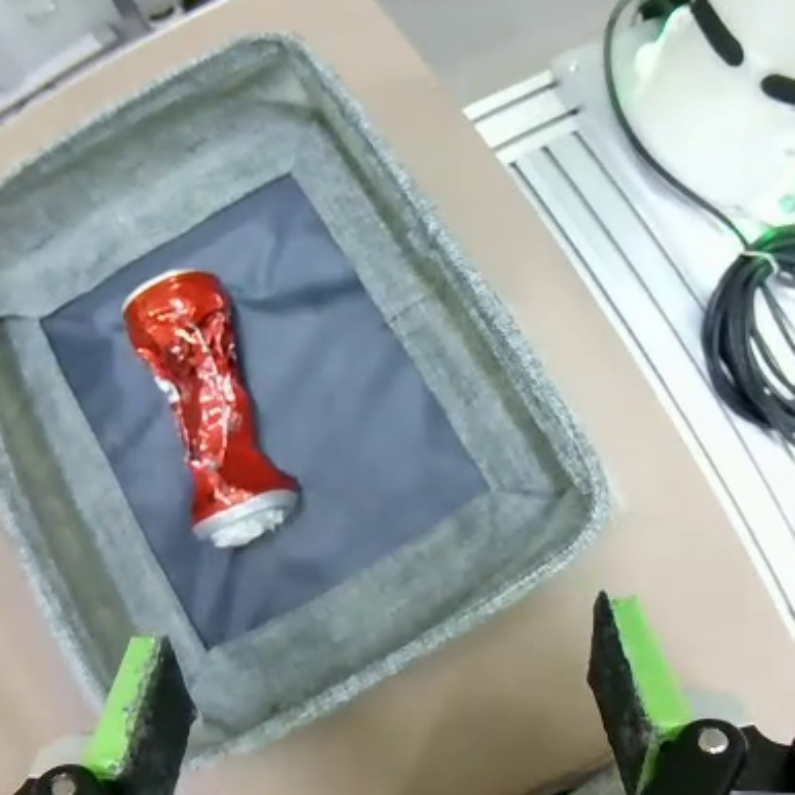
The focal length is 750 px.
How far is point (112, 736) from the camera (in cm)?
11.0
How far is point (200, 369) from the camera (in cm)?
33.7
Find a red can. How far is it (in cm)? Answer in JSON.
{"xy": [211, 408], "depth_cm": 33.4}
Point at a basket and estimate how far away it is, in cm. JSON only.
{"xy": [445, 328], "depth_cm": 36.9}
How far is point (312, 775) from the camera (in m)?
0.34
